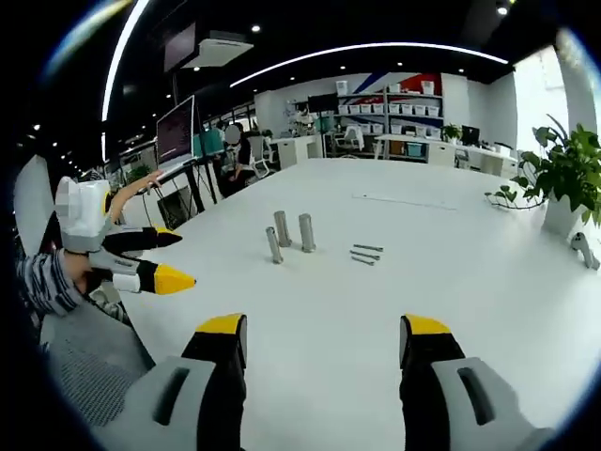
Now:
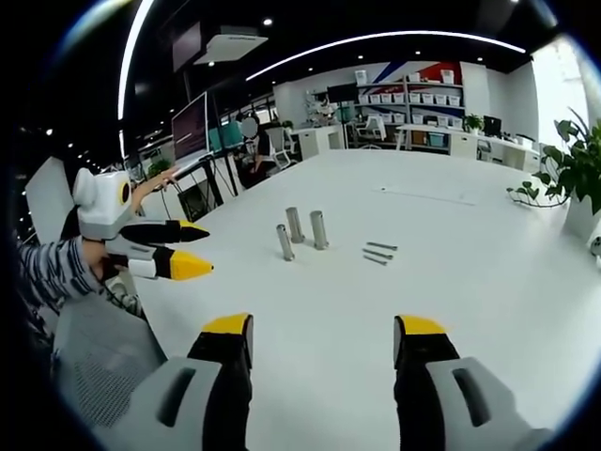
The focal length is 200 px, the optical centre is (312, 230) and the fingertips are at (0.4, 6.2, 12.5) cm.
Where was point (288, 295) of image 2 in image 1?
[279, 298]
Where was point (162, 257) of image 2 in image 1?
[146, 272]
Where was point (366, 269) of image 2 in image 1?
[354, 270]
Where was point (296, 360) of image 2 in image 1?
[289, 364]
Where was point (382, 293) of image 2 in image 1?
[371, 294]
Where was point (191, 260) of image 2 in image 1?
[174, 275]
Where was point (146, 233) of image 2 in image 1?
[125, 241]
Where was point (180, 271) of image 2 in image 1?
[164, 285]
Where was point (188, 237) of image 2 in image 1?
[163, 242]
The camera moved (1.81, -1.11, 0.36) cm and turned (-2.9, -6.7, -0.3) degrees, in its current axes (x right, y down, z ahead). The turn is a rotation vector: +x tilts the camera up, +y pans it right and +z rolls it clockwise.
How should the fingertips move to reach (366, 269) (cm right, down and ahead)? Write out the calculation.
In image 1: (354, 270)
Lens distortion: too large to triangulate
Estimated depth ≈ 27.9 cm
Right of the camera ≈ 7.9 cm
Down from the camera ≈ 5.7 cm
Offset = (right, down, depth) − fingertips = (7.9, 5.7, 27.9) − (0.4, 6.2, 12.5) = (7.5, -0.5, 15.4) cm
Would the fingertips close on that exact spot? no
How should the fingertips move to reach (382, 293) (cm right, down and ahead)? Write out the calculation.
In image 1: (371, 294)
Lens distortion: too large to triangulate
Estimated depth ≈ 23.6 cm
Right of the camera ≈ 9.0 cm
Down from the camera ≈ 8.1 cm
Offset = (right, down, depth) − fingertips = (9.0, 8.1, 23.6) − (0.4, 6.2, 12.5) = (8.6, 1.9, 11.1) cm
Would the fingertips close on that exact spot? no
